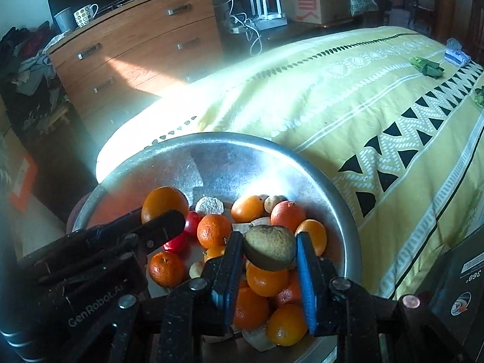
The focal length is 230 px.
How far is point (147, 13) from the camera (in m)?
0.696
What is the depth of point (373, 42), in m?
0.653
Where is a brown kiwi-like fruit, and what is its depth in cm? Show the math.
Position in the image: (269, 247)
Endpoints: (268, 271), (270, 225)
Span in the image = √((270 - 268)² + (271 - 225)²) = 46 px
Physical span ≈ 2.3 cm
Distance = focal length · physical span / span in the image = 230 · 2.3 / 46 = 11.5 cm
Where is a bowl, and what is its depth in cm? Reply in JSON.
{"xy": [308, 178], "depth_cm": 25.4}
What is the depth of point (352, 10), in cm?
132.9
